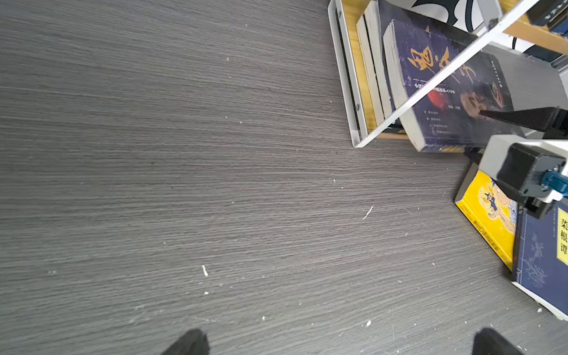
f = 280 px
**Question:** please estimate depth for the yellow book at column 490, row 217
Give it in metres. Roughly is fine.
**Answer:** 0.37 m

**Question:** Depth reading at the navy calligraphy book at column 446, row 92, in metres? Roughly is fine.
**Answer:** 0.31 m

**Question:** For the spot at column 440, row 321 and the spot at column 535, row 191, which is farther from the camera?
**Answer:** the spot at column 440, row 321

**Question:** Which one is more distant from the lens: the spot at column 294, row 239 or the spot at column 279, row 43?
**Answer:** the spot at column 279, row 43

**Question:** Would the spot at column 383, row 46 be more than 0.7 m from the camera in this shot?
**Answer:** nope

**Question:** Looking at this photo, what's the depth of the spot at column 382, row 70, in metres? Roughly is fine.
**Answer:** 0.31 m

